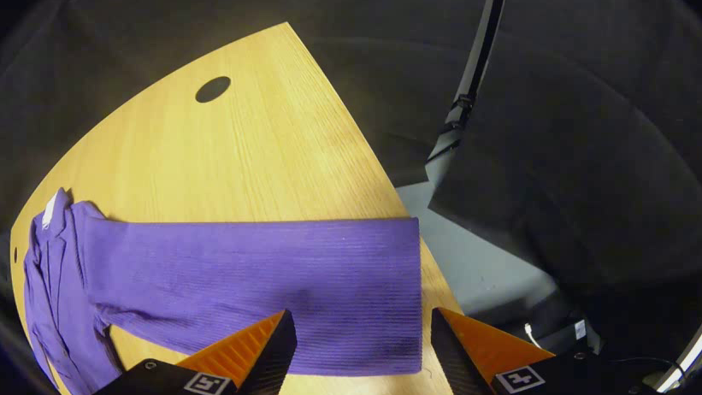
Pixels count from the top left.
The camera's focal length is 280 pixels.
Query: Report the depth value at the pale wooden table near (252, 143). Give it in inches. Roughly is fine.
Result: 10
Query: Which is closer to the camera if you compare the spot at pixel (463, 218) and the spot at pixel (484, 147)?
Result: spot at pixel (484, 147)
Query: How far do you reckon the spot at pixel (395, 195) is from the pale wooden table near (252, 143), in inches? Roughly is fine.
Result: 6
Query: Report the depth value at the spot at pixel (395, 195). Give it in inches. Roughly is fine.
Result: 8
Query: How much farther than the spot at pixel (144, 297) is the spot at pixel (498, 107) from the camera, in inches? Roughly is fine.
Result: 12
